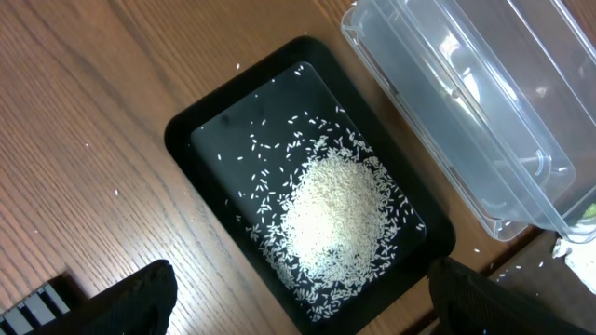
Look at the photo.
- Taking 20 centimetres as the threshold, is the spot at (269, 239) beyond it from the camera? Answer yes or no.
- yes
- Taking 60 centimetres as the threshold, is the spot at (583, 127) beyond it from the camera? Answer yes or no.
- no
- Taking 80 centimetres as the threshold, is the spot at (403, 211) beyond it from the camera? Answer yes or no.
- no
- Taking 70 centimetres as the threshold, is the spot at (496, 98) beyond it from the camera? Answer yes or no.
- no
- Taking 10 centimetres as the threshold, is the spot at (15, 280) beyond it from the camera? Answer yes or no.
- yes
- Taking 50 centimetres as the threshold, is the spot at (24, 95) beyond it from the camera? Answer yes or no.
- no
